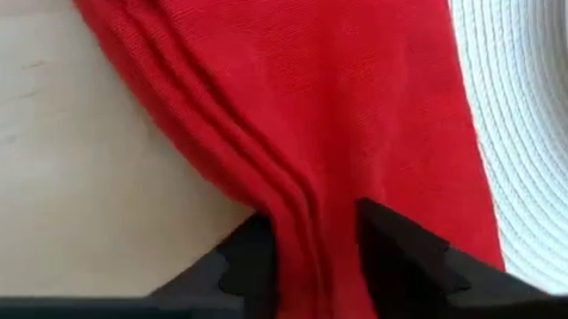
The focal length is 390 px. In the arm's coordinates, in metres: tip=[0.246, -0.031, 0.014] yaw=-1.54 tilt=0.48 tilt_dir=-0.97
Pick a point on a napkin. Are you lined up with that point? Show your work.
Napkin: at (317, 216)
Where the gripper would land: (320, 214)
Gap right in the picture ≈ -0.002 m
Gap up in the picture ≈ 0.000 m
Picture right, in the arm's axes = (cos(yaw), sin(yaw)) = (cos(-1.54), sin(-1.54)) = (0.031, -1.000)
Picture up, in the arm's axes = (-sin(yaw), cos(yaw)) = (1.000, 0.031)
Move = gap right * picture right + gap up * picture up = -0.002 * (0.031, -1.000) + 0.000 * (1.000, 0.031) = (0.000, 0.002) m
Goal = tip + move = (0.246, -0.031) + (0.000, 0.002) = (0.246, -0.029) m
Length of the move = sqrt(0.000^2 + 0.002^2) = 0.002 m
Lined up (within 0.02 m)? 0.002 < 0.02, so yes
